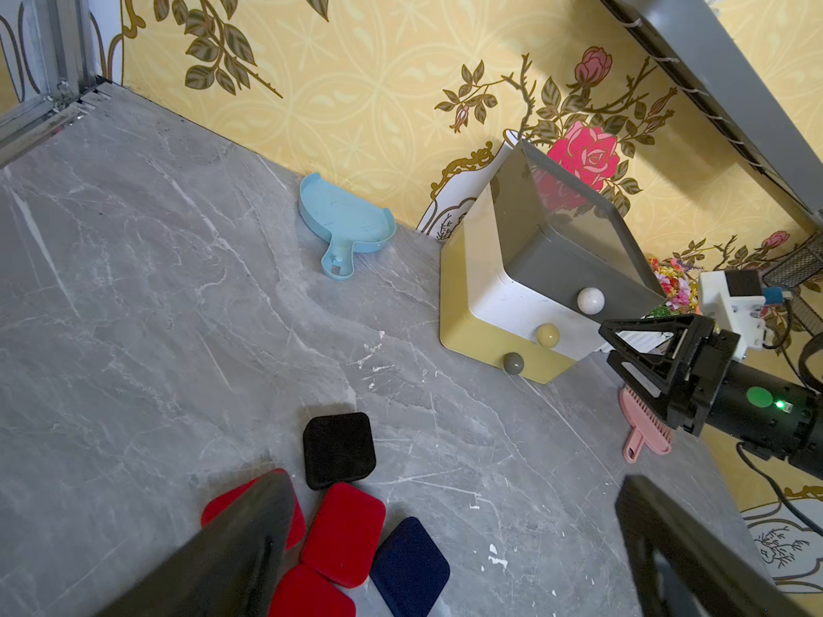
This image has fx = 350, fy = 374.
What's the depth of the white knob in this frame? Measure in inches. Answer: 15.2 inches
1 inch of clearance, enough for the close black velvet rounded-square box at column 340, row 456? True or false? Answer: false
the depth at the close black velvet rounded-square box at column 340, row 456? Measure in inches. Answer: 12.1 inches
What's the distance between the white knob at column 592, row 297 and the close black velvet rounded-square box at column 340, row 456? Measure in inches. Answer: 11.7 inches
